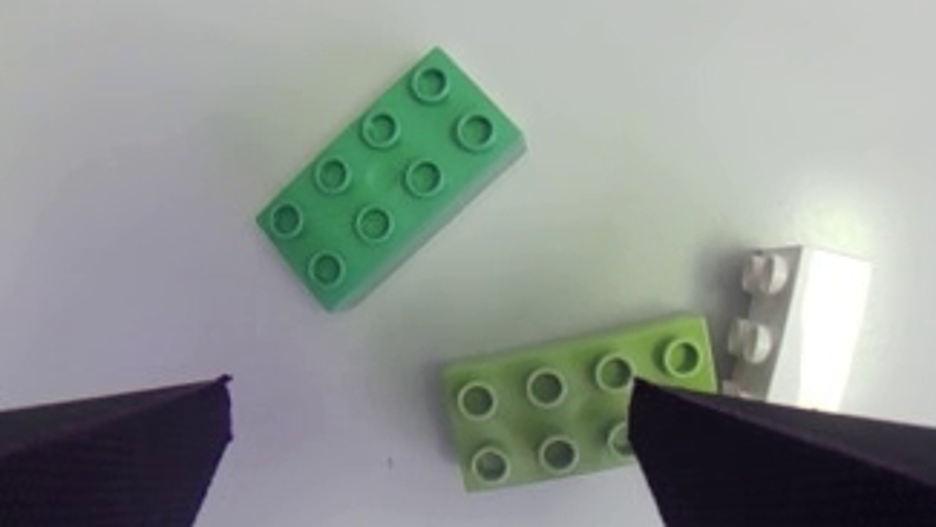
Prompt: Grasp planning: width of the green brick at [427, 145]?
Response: 33mm

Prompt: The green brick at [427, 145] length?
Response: 62mm

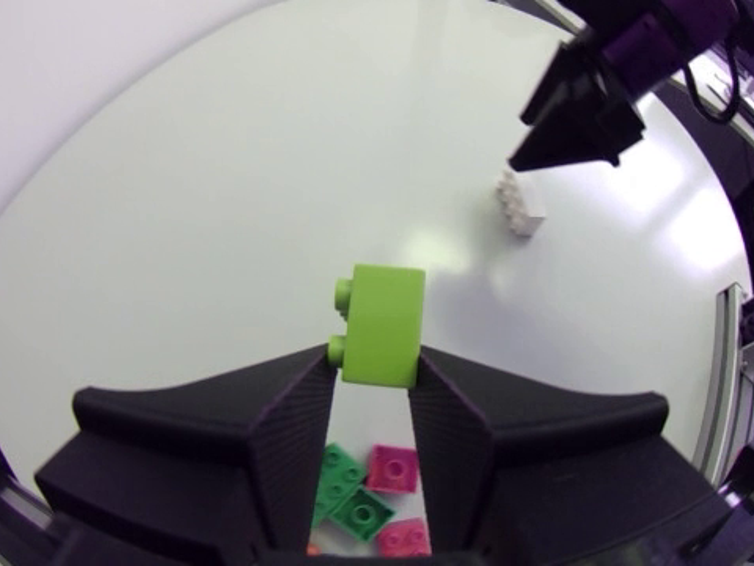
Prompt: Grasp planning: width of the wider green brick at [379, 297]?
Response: 21mm

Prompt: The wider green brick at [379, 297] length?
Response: 34mm

